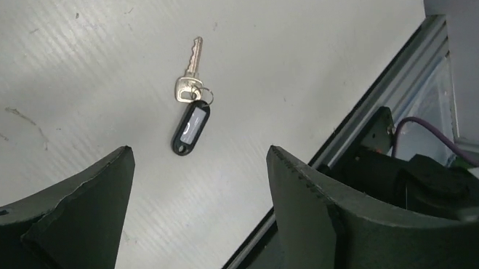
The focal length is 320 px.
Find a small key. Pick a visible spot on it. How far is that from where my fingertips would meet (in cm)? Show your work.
Where the fingertips would meet: pixel (202, 153), depth: about 14.9 cm
Small key: pixel (195, 116), depth: about 26.0 cm
Forward = object depth - fingertip depth = 26.0 - 14.9 = 11.1 cm
Right of the fingertips: about -0.6 cm
Down from the fingertips: about -1.6 cm
Distance = sqrt(forward^2 + right^2 + down^2) = sqrt(11.1^2 + (-0.6)^2 + (-1.6)^2) = 11.2 cm
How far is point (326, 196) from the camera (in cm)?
8.6
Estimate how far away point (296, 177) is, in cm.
10.5
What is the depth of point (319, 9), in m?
0.327
